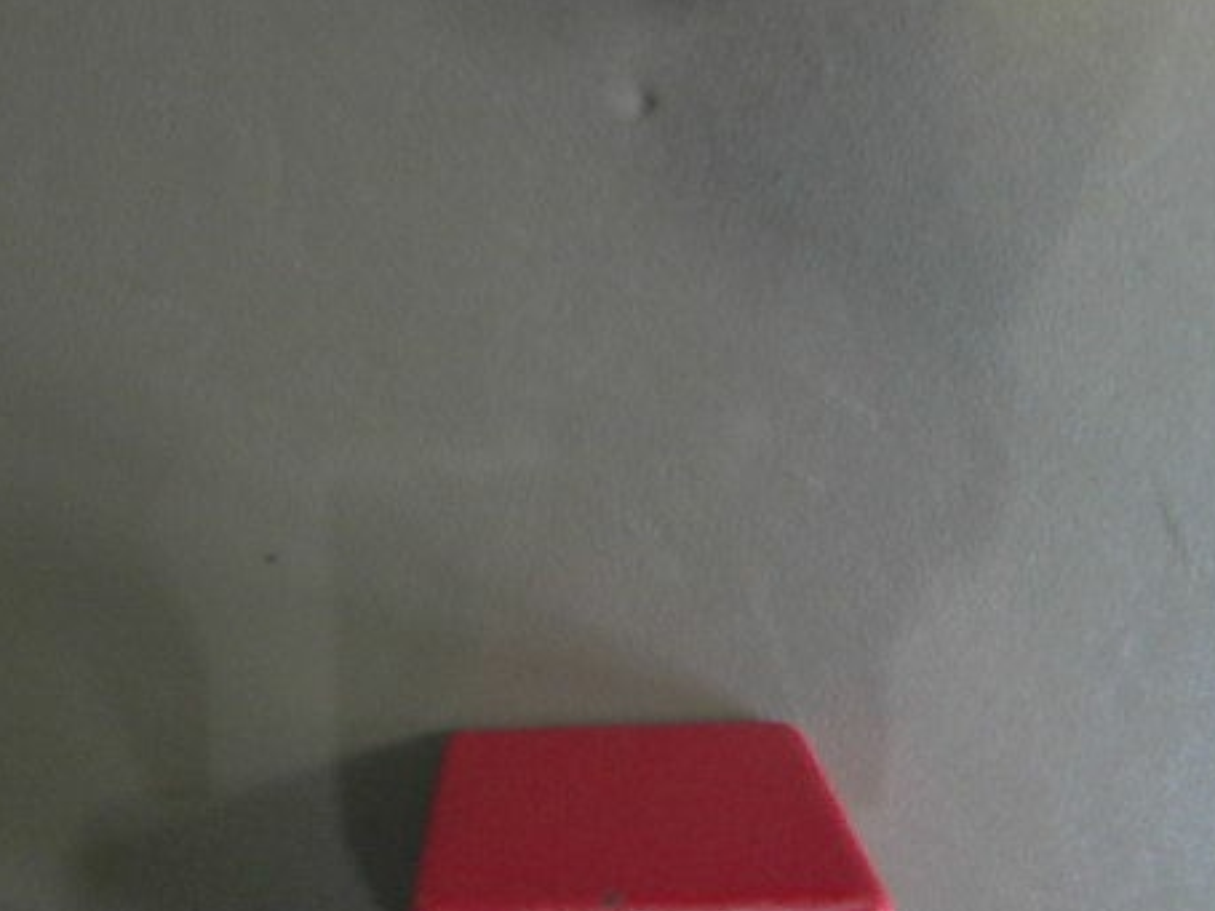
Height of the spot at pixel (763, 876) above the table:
41 millimetres
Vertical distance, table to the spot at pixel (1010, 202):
0 millimetres
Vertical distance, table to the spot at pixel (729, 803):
24 millimetres
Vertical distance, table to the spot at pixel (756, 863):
39 millimetres
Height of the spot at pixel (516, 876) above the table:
40 millimetres
